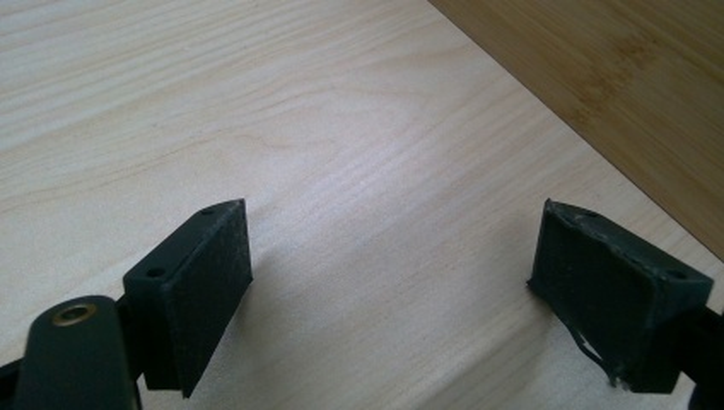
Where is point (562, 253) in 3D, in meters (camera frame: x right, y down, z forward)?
(0.043, 0.011, 0.080)

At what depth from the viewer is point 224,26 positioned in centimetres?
15.3

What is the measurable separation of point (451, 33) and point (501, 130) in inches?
2.02

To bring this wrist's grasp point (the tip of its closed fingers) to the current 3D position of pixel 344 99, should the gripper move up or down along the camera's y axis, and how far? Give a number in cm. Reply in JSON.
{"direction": "up", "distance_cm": 4.5}

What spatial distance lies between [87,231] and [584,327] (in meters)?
0.132

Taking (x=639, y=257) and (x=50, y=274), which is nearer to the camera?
(x=639, y=257)

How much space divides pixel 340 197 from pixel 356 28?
0.080 m

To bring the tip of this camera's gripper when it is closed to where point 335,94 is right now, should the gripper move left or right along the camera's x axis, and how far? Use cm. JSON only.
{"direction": "left", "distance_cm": 1.9}

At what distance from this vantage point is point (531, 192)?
0.114 meters

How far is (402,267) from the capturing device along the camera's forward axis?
0.103 meters

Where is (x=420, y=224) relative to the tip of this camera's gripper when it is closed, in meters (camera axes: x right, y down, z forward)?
(0.008, -0.002, -0.005)

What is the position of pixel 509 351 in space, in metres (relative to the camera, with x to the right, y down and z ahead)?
(0.037, 0.036, 0.092)

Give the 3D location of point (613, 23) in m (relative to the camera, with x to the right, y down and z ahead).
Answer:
(0.067, -0.049, 0.098)

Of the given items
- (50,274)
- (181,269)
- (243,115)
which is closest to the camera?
(181,269)

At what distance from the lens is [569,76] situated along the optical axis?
11.7 cm

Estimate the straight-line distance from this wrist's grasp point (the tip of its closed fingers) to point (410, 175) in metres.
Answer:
0.018

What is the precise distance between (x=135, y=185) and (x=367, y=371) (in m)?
0.090

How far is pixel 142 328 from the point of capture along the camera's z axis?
6.1 cm

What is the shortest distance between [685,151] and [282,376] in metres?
0.119

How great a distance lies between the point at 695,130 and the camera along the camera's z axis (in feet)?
0.306

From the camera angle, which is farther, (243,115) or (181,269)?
(243,115)

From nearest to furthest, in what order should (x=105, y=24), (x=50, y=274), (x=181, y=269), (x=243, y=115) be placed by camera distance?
(x=181, y=269), (x=50, y=274), (x=243, y=115), (x=105, y=24)

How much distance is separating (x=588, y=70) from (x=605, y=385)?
0.087 meters

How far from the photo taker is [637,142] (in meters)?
0.107

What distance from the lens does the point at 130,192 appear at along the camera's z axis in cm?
11.5

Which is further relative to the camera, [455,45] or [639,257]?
[455,45]

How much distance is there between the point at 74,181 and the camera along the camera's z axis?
4.60 inches
